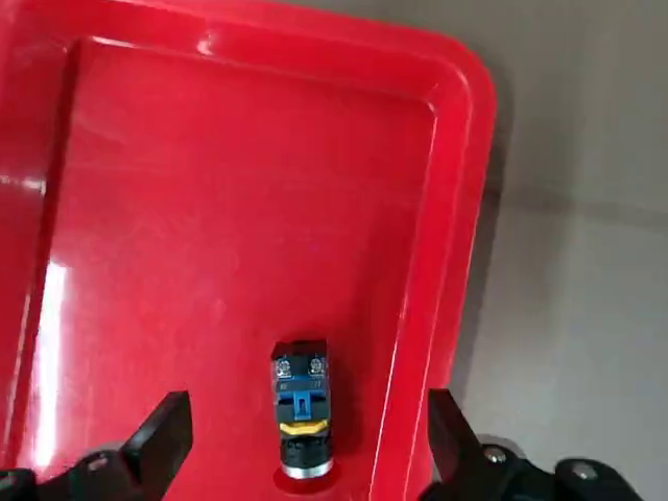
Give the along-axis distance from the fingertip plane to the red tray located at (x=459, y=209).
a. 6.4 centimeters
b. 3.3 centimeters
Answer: a
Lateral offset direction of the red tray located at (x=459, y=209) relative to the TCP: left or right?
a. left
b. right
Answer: b
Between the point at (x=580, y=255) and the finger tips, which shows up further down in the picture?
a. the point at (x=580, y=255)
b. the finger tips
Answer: b
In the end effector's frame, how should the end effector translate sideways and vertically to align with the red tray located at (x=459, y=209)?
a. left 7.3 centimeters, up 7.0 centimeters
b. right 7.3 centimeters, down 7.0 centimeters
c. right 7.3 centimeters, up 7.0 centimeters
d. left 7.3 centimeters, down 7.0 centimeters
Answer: c
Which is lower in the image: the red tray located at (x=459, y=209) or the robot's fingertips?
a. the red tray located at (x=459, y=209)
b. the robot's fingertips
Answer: b
